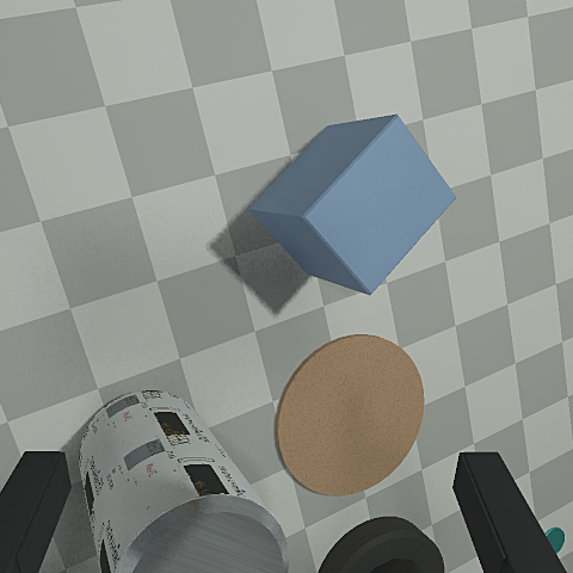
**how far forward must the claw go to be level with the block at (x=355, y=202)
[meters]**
0.154 meters.

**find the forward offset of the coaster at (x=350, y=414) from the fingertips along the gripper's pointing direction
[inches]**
7.4 inches.

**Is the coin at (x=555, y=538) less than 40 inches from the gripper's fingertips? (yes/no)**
Yes.

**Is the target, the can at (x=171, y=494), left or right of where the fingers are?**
Left.

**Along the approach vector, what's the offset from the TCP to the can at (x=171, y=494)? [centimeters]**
5.5 centimeters.

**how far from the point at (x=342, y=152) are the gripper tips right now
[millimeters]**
185 millimeters.

